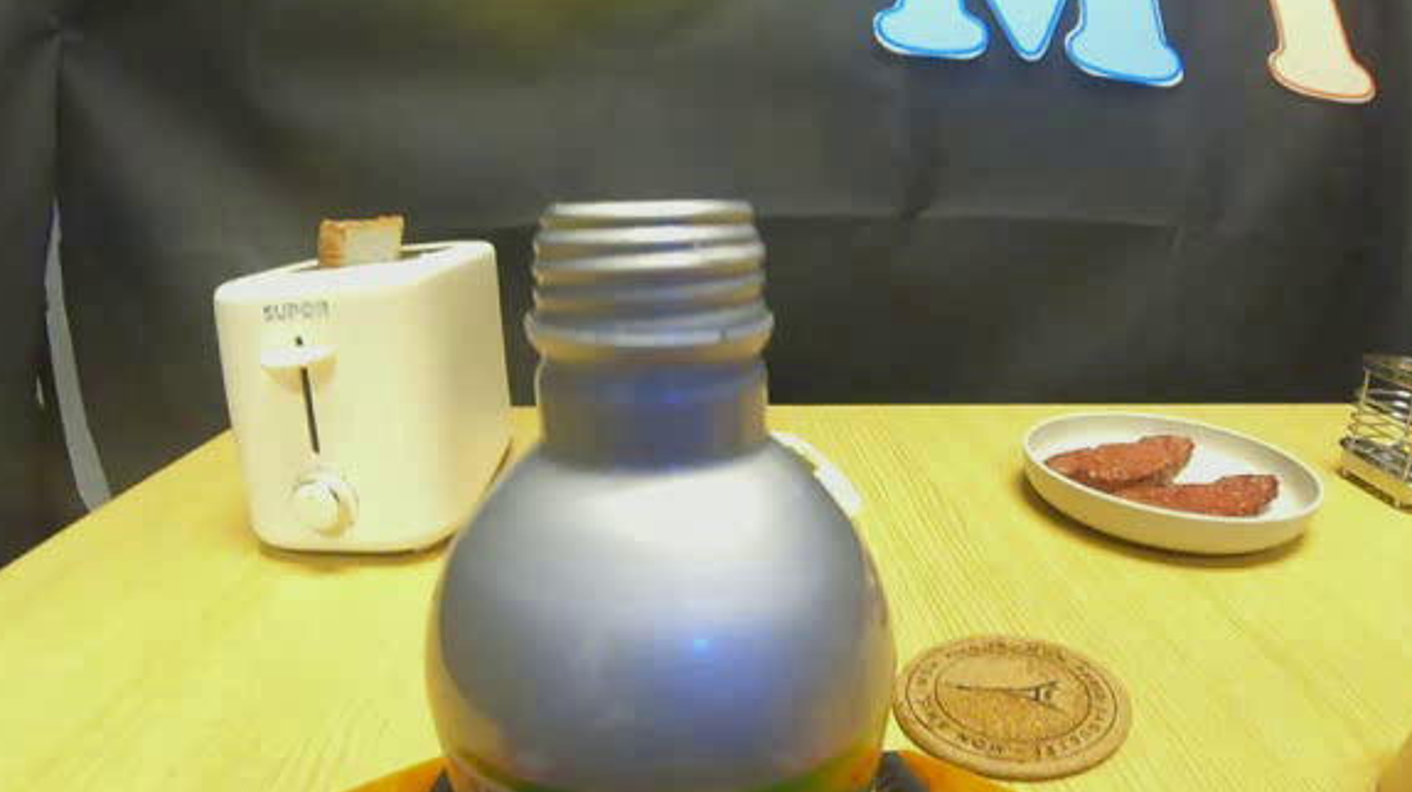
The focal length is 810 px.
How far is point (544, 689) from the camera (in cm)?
8.4
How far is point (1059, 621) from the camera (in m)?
0.31
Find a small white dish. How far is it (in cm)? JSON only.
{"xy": [1216, 537], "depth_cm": 33.9}
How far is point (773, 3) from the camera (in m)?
0.56
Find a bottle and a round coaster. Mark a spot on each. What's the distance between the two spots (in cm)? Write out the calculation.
Bottle: at (660, 640), depth ≈ 8.3 cm
Round coaster: at (1009, 702), depth ≈ 25.6 cm
Offset across the image ≈ 14.1 cm
Depth offset = 25.6 - 8.3 = 17.3 cm
Total distance = √(offset across the image² + depth offset²) = √(14.1² + 17.3²) = 22.3 cm
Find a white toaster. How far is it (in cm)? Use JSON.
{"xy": [365, 365], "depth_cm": 32.8}
